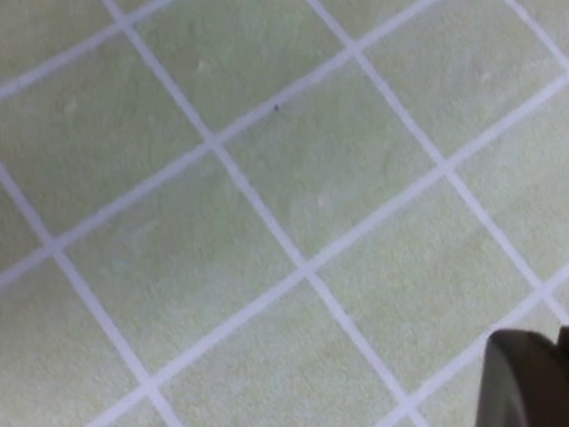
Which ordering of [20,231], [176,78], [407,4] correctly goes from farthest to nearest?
[407,4] > [176,78] > [20,231]

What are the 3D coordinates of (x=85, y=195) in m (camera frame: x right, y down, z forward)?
(-0.050, -0.005, 0.212)

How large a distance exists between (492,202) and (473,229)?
0.01 m

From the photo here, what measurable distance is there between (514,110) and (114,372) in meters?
0.14

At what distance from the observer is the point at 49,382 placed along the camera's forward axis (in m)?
0.20

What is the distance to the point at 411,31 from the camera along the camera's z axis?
0.25 m

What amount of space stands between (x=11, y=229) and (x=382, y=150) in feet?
0.33

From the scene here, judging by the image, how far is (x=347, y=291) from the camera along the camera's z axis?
223 millimetres

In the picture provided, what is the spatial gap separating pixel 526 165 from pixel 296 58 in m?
0.07

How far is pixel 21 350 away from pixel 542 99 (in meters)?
0.16

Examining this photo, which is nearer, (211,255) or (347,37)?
(211,255)

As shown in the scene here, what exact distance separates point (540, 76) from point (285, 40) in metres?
0.08

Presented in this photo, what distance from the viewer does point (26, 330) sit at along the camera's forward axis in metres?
0.20

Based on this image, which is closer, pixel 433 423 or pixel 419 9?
pixel 433 423

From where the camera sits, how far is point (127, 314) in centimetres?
20.7

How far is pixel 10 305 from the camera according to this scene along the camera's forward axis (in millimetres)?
201

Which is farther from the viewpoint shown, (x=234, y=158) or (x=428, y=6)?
(x=428, y=6)

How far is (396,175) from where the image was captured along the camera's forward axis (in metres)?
0.24

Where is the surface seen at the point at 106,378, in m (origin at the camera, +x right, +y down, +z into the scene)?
(-0.042, 0.039, 0.202)

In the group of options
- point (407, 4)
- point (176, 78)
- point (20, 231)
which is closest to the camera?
point (20, 231)

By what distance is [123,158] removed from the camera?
0.22m

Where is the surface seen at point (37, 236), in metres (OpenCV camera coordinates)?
(-0.061, 0.006, 0.207)

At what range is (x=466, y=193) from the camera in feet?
0.79
